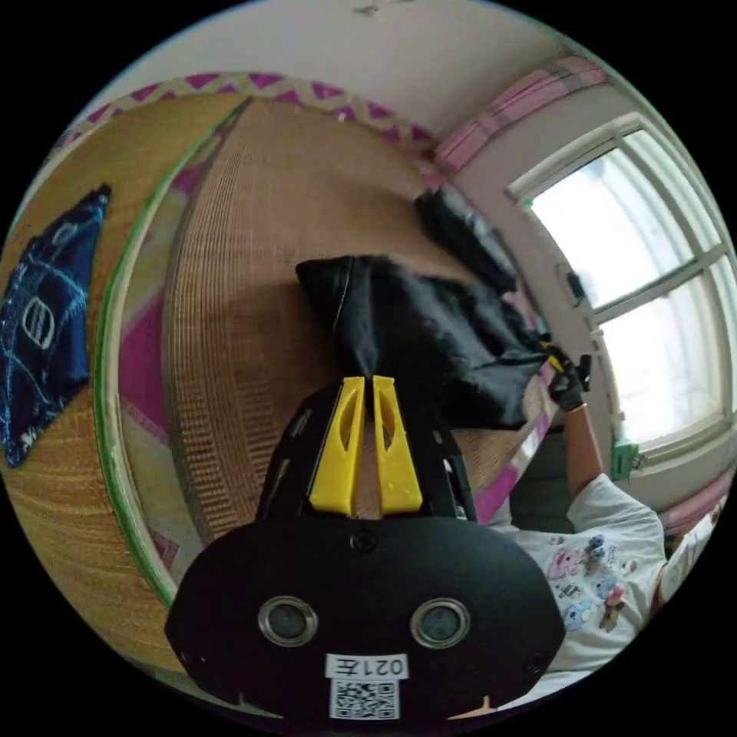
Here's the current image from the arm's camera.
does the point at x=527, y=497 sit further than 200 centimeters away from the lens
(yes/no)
No

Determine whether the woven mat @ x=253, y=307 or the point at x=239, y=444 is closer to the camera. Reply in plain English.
The point at x=239, y=444, by the look of it.

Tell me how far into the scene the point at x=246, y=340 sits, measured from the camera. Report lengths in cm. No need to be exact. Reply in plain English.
Its depth is about 22 centimeters.

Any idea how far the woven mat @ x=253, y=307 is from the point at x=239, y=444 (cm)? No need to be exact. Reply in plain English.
approx 16 centimeters

